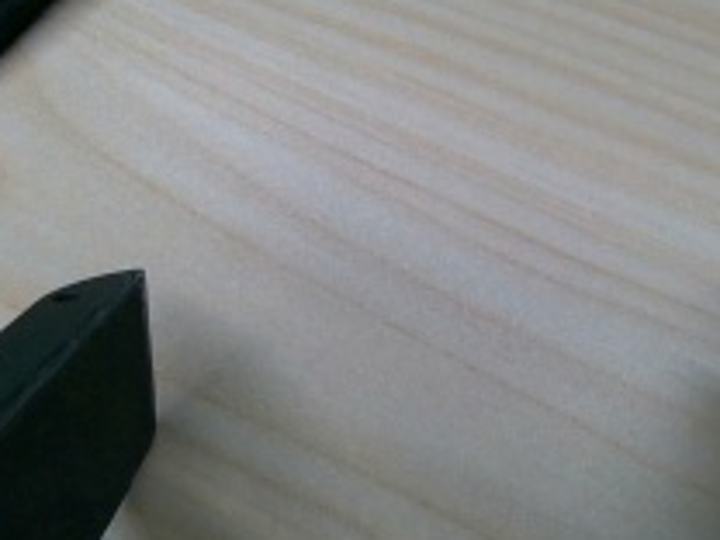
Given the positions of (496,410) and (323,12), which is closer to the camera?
(496,410)

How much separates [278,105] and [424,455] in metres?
0.064

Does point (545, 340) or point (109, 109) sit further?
point (109, 109)

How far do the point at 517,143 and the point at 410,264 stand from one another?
29 millimetres

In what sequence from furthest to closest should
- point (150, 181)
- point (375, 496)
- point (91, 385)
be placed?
point (150, 181)
point (375, 496)
point (91, 385)

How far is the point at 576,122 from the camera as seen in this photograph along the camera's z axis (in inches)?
4.94

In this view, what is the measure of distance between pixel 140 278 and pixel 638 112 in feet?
0.288

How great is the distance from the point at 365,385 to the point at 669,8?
92mm

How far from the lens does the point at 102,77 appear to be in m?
0.133

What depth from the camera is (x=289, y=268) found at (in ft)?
0.375

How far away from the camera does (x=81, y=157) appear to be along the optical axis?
125mm

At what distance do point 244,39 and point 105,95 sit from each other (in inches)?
1.03

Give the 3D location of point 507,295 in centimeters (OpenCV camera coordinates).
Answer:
(2.2, 0.4, 11.1)

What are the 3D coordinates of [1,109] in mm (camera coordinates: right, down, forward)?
(-61, -28, 130)

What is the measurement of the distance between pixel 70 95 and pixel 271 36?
3.7 cm

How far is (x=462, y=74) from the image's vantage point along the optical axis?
0.131 m

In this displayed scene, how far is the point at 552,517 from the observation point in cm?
9.7

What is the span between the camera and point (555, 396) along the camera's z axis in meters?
0.104

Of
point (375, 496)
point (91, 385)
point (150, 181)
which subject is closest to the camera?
point (91, 385)

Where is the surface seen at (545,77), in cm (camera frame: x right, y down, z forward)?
(3.2, -3.4, 13.0)

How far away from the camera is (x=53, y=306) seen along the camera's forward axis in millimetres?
78

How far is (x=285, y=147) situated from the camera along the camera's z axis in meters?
0.125

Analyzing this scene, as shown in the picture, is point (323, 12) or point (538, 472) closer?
point (538, 472)
